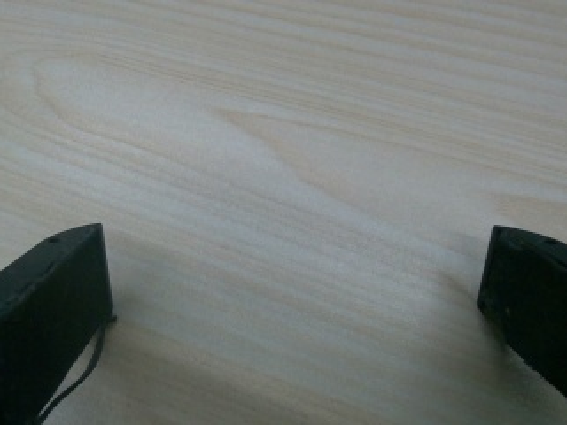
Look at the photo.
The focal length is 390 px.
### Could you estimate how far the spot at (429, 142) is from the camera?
The depth is 12.3 centimeters.

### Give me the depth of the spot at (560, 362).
I'd say 6.8 centimeters.

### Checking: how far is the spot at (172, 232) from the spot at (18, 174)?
They're about 5.2 centimeters apart.

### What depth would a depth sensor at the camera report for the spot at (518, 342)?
Maybe 7.7 centimeters.

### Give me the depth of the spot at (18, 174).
Looks like 11.0 centimeters.

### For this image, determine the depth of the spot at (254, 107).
Maybe 12.6 centimeters.

